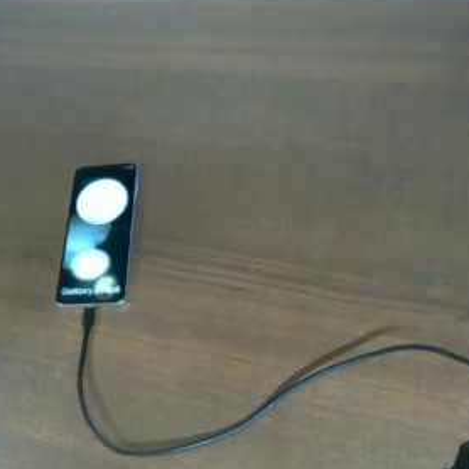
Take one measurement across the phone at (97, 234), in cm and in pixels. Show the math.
Physical size ≈ 7.0 cm
Edge pixels: (66, 231), (130, 239)
Size in the image = sqrt((130 - 66)^2 + (239 - 231)^2) = 64 px
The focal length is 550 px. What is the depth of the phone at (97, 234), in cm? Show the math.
Depth = focal length * physical size / size in the image = 550 * 7.0 / 64 = 60.2 cm
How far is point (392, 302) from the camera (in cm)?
48.6
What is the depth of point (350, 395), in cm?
45.5
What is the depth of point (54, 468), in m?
0.466
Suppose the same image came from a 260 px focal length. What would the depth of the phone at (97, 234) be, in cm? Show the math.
Depth = focal length * physical size / size in the image = 260 * 7.0 / 64 = 28.4 cm
